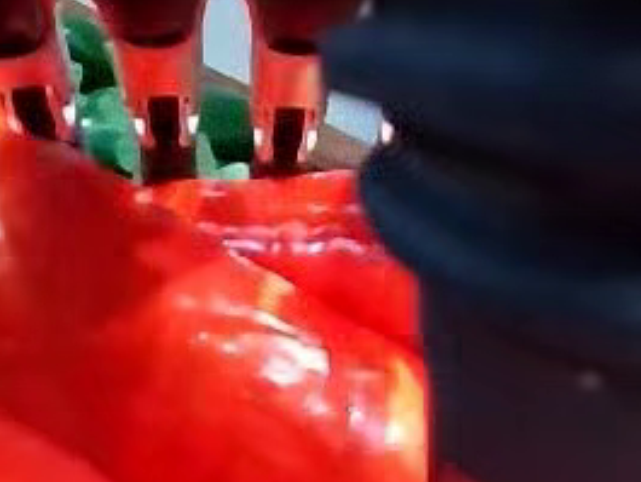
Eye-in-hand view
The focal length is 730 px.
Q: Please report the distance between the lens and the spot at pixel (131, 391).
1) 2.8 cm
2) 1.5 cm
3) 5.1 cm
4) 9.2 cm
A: 4
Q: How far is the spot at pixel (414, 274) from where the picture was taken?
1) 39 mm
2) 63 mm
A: 2
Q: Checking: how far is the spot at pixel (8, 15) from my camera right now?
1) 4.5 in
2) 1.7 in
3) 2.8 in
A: 1
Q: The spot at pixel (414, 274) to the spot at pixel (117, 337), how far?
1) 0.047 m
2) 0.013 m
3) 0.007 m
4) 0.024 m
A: 1
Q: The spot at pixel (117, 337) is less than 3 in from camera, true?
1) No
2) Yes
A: 1
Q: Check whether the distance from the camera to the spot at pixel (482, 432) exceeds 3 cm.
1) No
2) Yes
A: 2
